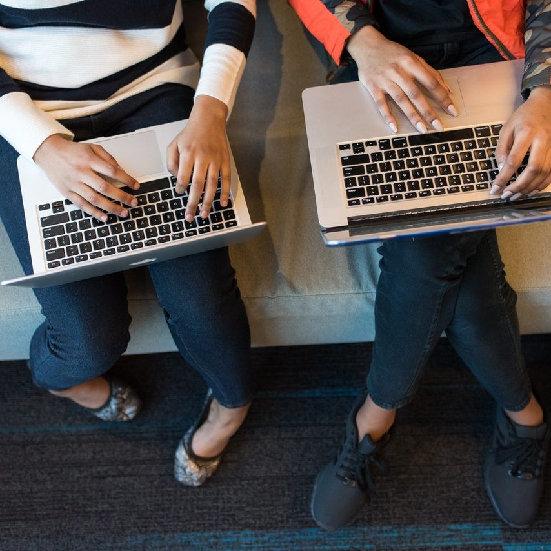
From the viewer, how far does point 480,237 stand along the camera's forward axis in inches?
37.2

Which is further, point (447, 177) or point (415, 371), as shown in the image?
point (415, 371)

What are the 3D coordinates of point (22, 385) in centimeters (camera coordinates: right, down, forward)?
(-68, 30, 141)

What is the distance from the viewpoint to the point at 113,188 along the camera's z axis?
86 centimetres

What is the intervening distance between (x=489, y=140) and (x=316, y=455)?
0.83 m

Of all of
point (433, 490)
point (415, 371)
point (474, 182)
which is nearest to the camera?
point (474, 182)

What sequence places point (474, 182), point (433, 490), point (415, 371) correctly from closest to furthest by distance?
point (474, 182), point (415, 371), point (433, 490)

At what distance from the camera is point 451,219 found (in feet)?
2.77

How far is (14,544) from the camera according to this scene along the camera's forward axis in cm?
125

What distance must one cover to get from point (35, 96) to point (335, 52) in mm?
583

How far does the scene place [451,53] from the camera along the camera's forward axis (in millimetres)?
1023

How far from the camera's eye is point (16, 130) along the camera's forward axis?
905 mm

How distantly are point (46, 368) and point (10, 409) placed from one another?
17.6 inches

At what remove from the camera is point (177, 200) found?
2.97ft

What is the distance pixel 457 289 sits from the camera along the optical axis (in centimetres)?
96

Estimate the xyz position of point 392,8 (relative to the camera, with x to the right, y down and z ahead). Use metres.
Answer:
(0.23, -0.51, 1.01)

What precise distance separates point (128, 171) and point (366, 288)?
51 cm

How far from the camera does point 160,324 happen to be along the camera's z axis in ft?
3.73

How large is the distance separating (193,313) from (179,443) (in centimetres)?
49

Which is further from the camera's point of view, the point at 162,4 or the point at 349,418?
the point at 349,418

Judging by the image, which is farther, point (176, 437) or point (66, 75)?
point (176, 437)

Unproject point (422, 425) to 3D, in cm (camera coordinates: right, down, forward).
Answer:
(37, 37, 130)

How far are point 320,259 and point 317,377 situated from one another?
425 millimetres
